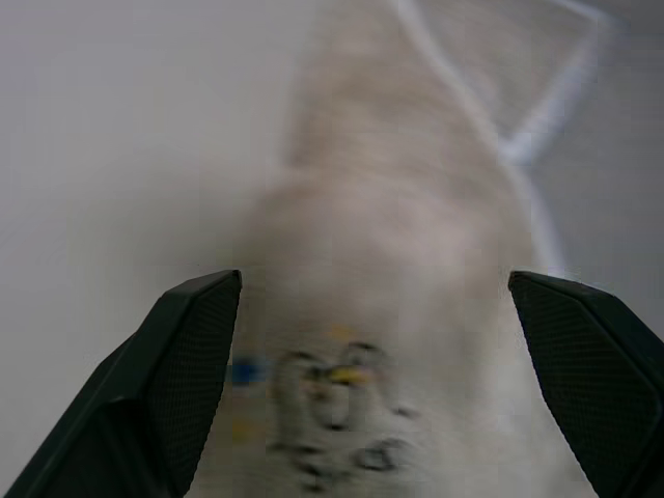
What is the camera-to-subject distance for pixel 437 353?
0.511ft

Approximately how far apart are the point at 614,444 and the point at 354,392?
0.09 m

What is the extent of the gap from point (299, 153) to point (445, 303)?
99 millimetres

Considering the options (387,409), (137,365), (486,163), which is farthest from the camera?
(486,163)

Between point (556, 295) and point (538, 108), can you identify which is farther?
point (538, 108)

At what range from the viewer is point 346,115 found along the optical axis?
21.3cm

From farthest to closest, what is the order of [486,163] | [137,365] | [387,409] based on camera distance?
1. [486,163]
2. [387,409]
3. [137,365]

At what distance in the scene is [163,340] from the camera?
0.07m

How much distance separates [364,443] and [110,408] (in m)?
0.10

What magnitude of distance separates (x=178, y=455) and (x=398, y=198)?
5.85 inches

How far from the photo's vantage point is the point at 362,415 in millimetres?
142

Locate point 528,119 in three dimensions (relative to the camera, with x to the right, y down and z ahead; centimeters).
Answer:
(10.6, -7.1, 21.8)

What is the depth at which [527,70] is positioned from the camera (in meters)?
0.23

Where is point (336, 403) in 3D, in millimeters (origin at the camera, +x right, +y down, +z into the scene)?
(2, 53, 144)

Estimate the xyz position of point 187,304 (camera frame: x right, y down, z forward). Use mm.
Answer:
(-26, 10, 74)

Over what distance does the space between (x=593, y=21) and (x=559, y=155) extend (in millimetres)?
118

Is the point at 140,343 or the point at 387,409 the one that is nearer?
the point at 140,343

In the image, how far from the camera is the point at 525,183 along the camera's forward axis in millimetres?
198

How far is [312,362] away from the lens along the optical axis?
0.491 feet

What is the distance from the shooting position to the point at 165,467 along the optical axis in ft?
0.21

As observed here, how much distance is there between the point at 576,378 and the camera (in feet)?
0.25

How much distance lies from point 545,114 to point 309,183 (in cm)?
13.6

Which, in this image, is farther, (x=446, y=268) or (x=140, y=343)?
(x=446, y=268)
